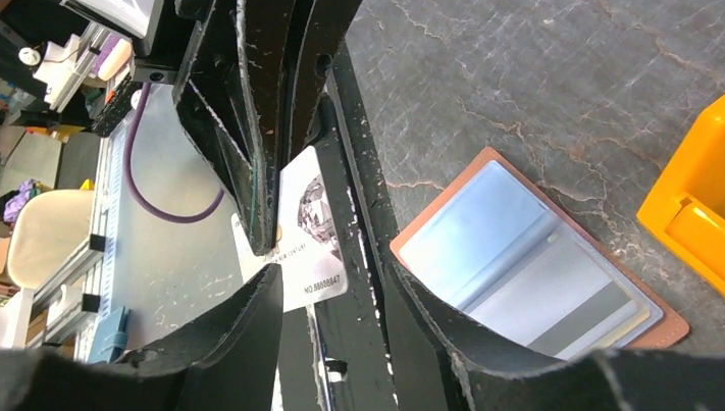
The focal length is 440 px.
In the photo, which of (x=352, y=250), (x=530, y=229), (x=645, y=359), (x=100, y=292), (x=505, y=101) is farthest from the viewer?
(x=100, y=292)

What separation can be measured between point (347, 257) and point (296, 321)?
7.4 cm

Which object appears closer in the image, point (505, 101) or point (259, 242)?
point (259, 242)

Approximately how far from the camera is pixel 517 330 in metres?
0.261

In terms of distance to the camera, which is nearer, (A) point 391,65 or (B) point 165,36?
(B) point 165,36

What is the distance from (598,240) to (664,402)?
25.4 cm

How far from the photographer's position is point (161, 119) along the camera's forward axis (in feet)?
2.363

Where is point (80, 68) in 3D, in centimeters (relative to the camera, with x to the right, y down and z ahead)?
(-75.7, -36.7, 114.2)

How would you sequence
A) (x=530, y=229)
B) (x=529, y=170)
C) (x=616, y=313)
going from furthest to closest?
1. (x=529, y=170)
2. (x=530, y=229)
3. (x=616, y=313)

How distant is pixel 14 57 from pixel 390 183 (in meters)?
1.392

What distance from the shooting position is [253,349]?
0.091 metres

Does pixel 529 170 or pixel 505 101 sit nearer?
pixel 529 170

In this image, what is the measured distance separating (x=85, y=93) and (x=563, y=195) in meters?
1.442

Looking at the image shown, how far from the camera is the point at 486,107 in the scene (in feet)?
1.095

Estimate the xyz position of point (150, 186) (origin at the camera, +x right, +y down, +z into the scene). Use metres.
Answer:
(-0.333, -0.031, 0.673)

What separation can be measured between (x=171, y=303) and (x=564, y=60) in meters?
0.484

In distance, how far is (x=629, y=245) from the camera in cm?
24.8

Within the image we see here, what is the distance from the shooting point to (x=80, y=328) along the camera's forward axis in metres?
0.685

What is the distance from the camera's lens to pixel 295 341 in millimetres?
377

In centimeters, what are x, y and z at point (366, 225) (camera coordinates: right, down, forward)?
(0.3, 1.8, 37.9)

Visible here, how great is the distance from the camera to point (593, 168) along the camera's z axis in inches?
10.72

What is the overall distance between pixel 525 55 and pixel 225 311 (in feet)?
0.995

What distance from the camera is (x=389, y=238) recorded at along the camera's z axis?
35.9 cm
